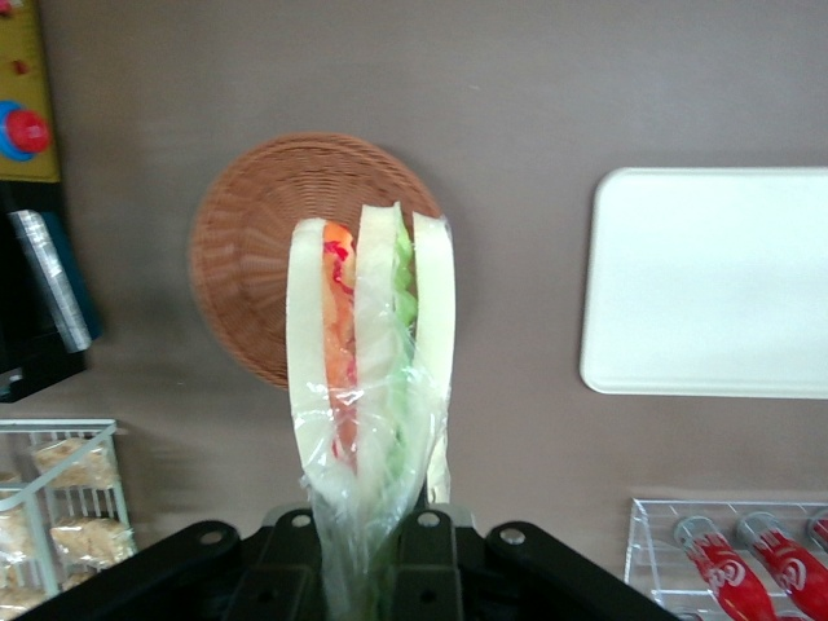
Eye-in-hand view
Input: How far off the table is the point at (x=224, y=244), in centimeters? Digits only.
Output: 2.7
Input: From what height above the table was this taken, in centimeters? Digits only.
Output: 59.5
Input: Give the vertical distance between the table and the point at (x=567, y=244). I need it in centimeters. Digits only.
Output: 0.0
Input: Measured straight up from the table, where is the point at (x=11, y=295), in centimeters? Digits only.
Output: 11.5
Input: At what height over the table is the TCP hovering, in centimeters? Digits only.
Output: 45.2
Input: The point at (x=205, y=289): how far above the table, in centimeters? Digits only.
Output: 4.6
